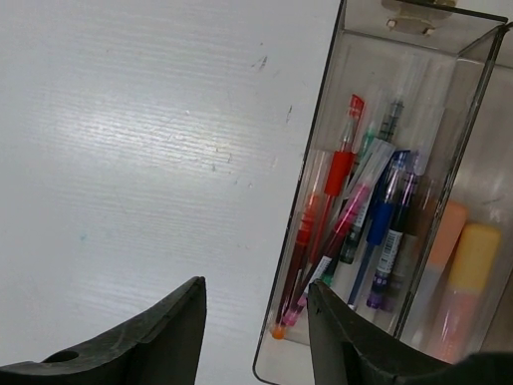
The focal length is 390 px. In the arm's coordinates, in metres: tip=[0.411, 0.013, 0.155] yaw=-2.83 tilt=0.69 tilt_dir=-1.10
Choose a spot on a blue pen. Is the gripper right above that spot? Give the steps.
Blue pen: pixel (384, 204)
Going straight down, the gripper lands at: (287, 228)
Gap right in the image: about 0.066 m
Gap up in the image: about 0.019 m
Image right, in the arm's axes = (cos(yaw), sin(yaw)) = (cos(-2.83), sin(-2.83)) = (-0.952, -0.307)
Image up, in the arm's axes = (-sin(yaw), cos(yaw)) = (0.307, -0.952)
Move = gap right * image right + gap up * image up = 0.066 * (-0.952, -0.307) + 0.019 * (0.307, -0.952) = (-0.057, -0.038) m
New position = tip + move = (0.411, 0.013) + (-0.057, -0.038) = (0.354, -0.025) m
Length of the move = sqrt((-0.057)^2 + (-0.038)^2) = 0.069 m
Lined up (within 0.02 m)? 0.069 >= 0.02, so no
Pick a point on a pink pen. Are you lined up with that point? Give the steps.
Pink pen: pixel (369, 175)
Going straight down, the gripper lands at: (287, 228)
Gap right in the image: about 0.053 m
Gap up in the image: about 0.038 m
Image right, in the arm's axes = (cos(yaw), sin(yaw)) = (cos(-2.83), sin(-2.83)) = (-0.952, -0.307)
Image up, in the arm's axes = (-sin(yaw), cos(yaw)) = (0.307, -0.952)
Move = gap right * image right + gap up * image up = 0.053 * (-0.952, -0.307) + 0.038 * (0.307, -0.952) = (-0.039, -0.052) m
New position = tip + move = (0.411, 0.013) + (-0.039, -0.052) = (0.372, -0.039) m
Length of the move = sqrt((-0.039)^2 + (-0.052)^2) = 0.065 m
Lined up (within 0.02 m)? 0.065 >= 0.02, so no
